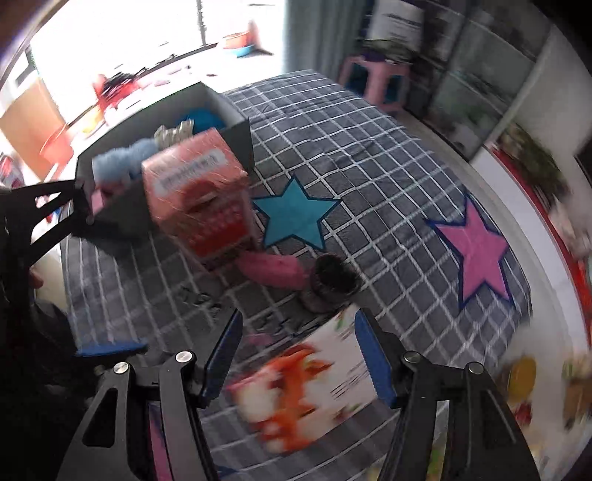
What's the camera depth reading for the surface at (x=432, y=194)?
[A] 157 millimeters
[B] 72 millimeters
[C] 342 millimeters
[C] 342 millimeters
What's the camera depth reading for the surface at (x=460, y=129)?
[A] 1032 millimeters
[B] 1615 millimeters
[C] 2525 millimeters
[A] 1032 millimeters
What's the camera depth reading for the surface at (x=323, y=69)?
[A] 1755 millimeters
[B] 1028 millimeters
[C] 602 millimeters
[B] 1028 millimeters
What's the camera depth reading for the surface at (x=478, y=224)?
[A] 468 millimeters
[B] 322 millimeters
[B] 322 millimeters
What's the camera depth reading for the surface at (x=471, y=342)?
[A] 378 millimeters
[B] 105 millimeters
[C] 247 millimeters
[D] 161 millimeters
[C] 247 millimeters
